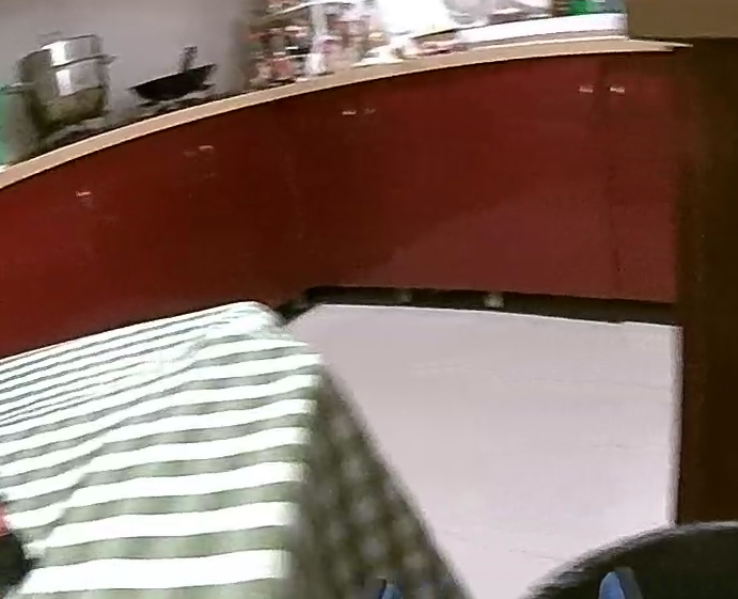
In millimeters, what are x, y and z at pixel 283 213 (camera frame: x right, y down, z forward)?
(-285, -289, 2148)

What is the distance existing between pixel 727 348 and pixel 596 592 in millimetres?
314

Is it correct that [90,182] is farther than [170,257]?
No

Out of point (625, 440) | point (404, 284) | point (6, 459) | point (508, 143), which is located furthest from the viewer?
point (404, 284)

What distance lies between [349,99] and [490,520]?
1.32m

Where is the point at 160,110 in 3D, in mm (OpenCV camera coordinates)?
(-690, -632, 2016)

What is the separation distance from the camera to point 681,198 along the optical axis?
18.59 inches

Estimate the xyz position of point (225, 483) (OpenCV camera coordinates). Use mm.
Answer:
(-62, 75, 266)

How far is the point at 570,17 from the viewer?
6.416 ft

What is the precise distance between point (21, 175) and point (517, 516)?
4.438ft

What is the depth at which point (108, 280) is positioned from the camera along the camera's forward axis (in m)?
1.62

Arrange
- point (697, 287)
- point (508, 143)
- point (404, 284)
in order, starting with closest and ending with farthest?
point (697, 287), point (508, 143), point (404, 284)

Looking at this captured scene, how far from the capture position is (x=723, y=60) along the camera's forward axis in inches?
15.82

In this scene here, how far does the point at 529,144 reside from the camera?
65.14 inches

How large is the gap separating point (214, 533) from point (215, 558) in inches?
0.60

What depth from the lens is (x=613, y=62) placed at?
56.95 inches

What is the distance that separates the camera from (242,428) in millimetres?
310

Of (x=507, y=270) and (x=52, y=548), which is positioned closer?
(x=52, y=548)

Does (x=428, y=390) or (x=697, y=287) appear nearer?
(x=697, y=287)

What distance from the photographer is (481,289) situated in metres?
1.93

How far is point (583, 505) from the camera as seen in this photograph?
106.3 cm

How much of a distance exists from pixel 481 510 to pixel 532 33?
5.221 ft

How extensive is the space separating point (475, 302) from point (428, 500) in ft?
3.08
